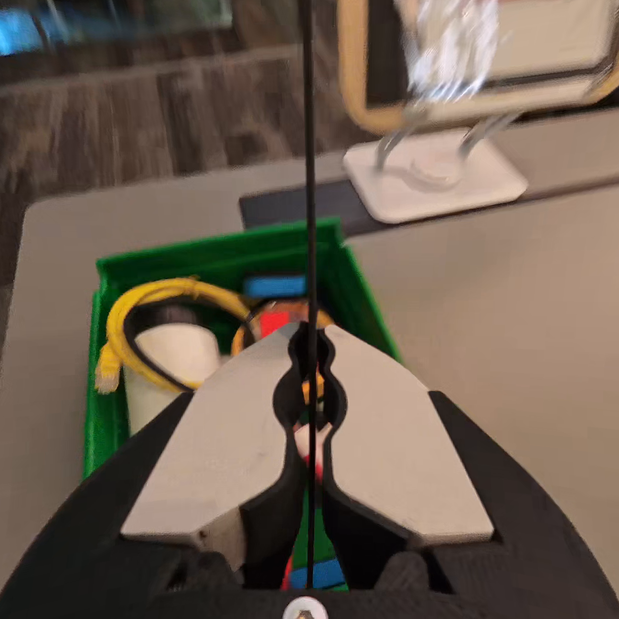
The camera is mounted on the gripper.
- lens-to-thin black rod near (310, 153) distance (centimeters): 11.2
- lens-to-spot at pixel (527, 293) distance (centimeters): 44.0
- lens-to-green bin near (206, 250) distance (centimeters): 34.9
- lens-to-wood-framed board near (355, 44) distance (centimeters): 37.4
